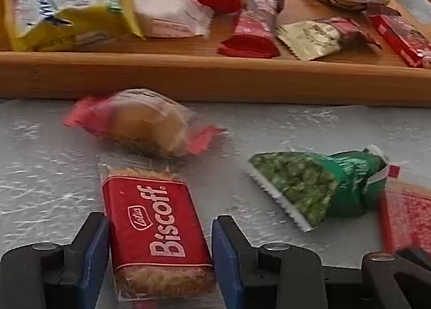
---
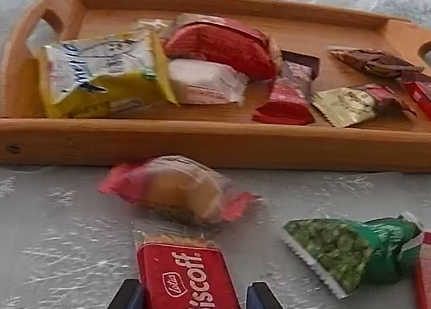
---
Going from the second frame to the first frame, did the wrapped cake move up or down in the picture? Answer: up
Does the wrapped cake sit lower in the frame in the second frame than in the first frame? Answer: yes
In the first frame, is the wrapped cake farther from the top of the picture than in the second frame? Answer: no
